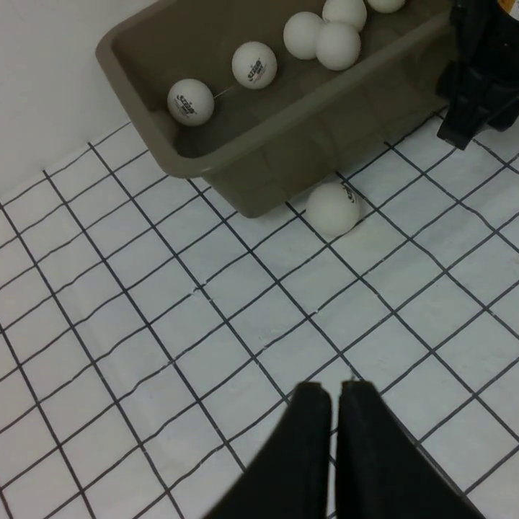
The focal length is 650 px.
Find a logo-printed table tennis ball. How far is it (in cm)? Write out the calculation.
Location: (253, 58)
Edges: (254, 42), (254, 89)
Apparent size = 89 − 42 = 47 px
Physical size ≈ 3.8 cm
Depth = focal length × physical size / apparent size = 650 × 3.8 / 47 = 52.6 cm
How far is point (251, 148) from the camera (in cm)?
40.0
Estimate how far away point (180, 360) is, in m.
0.465
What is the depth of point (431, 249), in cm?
46.7
